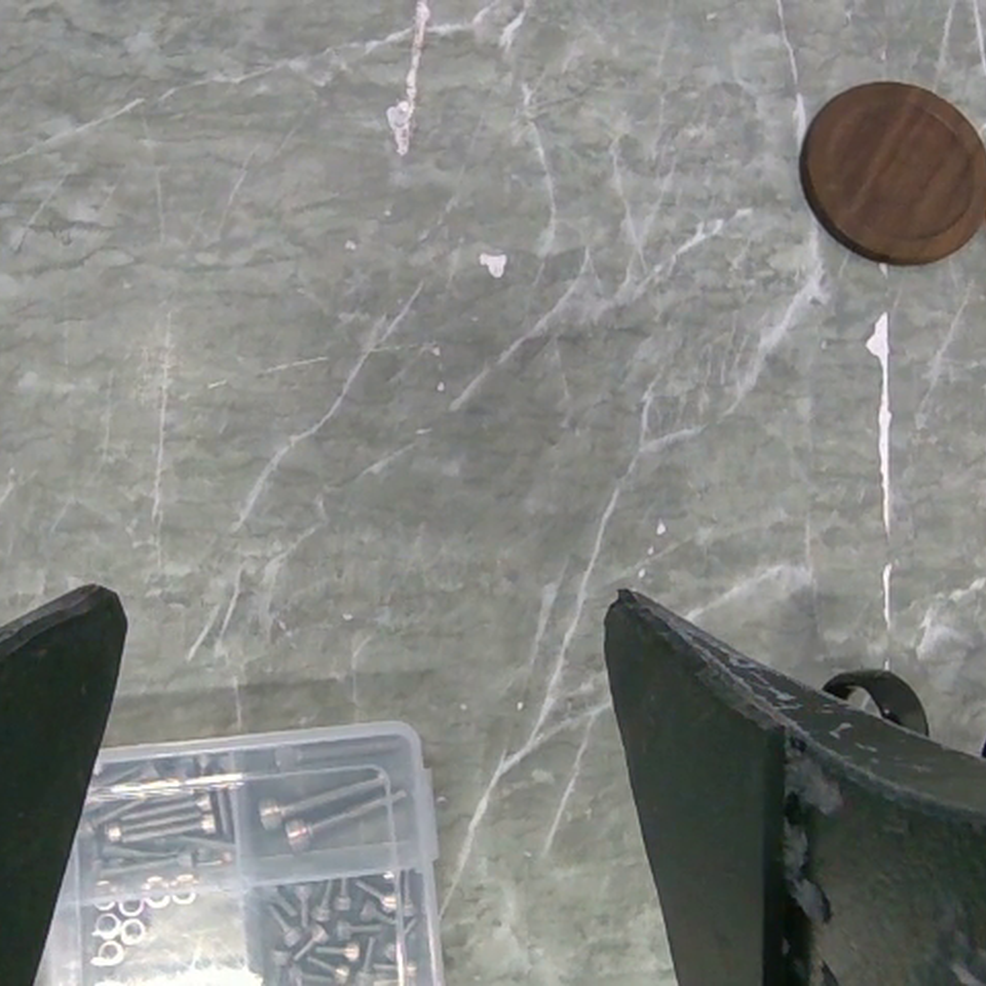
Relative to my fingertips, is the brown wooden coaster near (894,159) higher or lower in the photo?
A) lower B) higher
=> B)
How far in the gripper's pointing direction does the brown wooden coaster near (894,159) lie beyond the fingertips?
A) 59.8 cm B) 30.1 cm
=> B)
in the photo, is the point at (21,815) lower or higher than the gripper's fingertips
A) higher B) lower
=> B)
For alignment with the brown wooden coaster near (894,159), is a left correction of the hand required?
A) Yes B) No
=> B)
